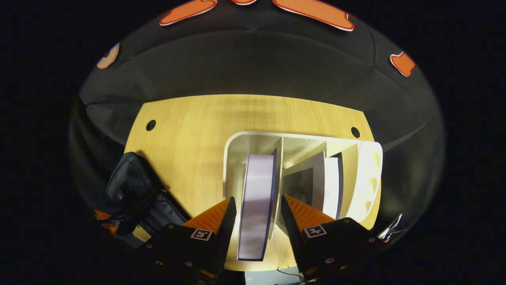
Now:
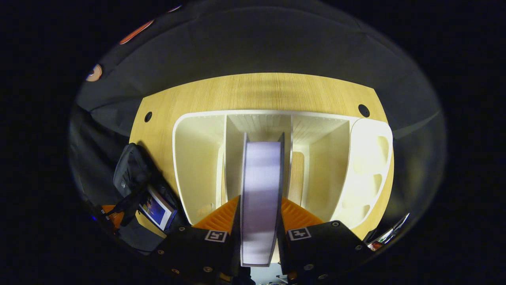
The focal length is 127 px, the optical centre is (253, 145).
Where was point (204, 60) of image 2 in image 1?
[230, 77]
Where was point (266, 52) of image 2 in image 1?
[288, 80]
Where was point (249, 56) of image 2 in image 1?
[272, 81]
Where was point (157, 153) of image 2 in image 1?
[162, 167]
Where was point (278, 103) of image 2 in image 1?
[289, 126]
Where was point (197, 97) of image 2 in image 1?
[211, 113]
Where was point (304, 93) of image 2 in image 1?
[309, 118]
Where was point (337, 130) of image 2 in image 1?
[347, 149]
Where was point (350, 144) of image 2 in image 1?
[358, 158]
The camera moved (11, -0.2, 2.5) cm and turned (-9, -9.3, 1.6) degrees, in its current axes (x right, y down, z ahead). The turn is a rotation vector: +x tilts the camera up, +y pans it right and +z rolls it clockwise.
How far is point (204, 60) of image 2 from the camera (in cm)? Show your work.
Same point in image 1: (230, 77)
Lens distortion: too large to triangulate
Depth by eye ~ 25.5 cm
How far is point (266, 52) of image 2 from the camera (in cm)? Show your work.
Same point in image 1: (288, 80)
Lens distortion: too large to triangulate
Depth by eye ~ 23.2 cm
